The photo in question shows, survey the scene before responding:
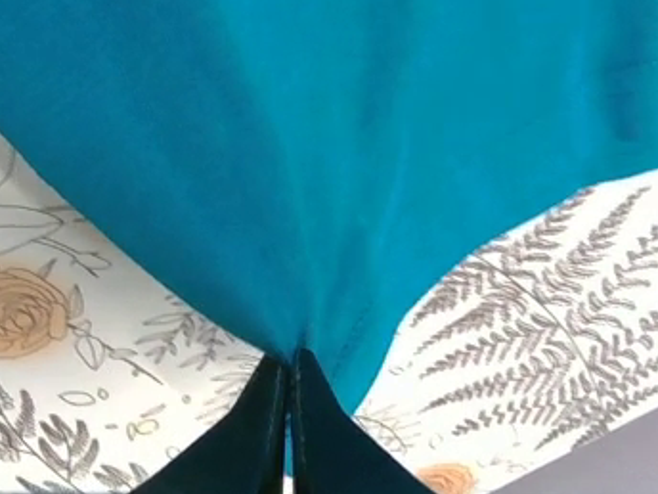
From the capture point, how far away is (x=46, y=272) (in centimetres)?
15.7

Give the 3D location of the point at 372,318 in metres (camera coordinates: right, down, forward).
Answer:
(0.011, 0.019, 0.195)

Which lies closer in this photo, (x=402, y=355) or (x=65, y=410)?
(x=65, y=410)

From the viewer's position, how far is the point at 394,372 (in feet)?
0.72

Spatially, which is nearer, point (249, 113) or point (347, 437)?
point (347, 437)

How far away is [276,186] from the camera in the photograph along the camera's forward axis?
15.4cm

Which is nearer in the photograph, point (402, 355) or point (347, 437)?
point (347, 437)

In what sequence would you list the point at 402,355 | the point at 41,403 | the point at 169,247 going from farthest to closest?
the point at 402,355, the point at 41,403, the point at 169,247

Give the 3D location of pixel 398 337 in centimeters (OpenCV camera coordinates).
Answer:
(1.9, 2.5, 21.1)

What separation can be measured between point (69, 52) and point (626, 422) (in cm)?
25.0

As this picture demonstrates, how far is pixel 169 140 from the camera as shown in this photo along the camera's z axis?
0.463 feet

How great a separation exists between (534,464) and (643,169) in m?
0.14

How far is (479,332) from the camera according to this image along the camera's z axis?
0.22 m

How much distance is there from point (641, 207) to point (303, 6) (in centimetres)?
12.0

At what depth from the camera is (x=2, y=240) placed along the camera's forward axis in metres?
0.15

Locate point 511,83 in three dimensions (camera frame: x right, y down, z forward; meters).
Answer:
(0.039, -0.035, 0.162)

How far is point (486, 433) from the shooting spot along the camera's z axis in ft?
0.86

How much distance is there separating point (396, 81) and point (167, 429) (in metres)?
0.12

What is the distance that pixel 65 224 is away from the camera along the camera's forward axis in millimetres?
151

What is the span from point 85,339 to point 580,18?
0.13m

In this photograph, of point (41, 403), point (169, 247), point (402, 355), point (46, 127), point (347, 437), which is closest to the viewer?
point (347, 437)

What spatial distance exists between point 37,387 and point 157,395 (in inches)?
1.22

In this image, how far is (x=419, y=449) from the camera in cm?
25.6
